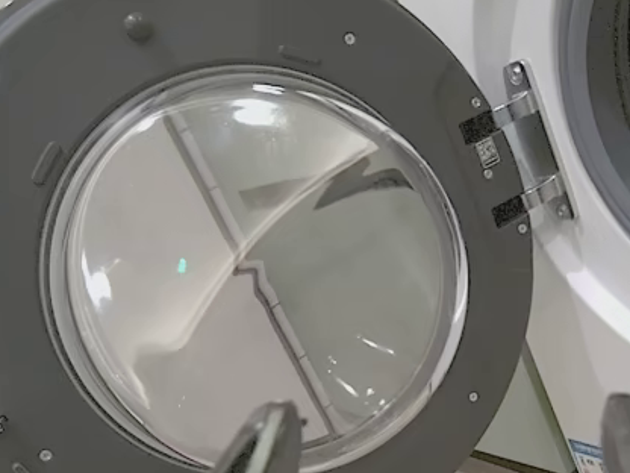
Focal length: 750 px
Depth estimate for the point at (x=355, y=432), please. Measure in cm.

57 cm

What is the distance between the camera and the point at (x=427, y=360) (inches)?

23 in

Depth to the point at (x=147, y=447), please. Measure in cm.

52 cm

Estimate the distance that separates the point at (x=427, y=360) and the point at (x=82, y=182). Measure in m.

0.28 m

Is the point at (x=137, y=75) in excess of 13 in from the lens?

yes

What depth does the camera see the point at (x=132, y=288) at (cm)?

51 cm

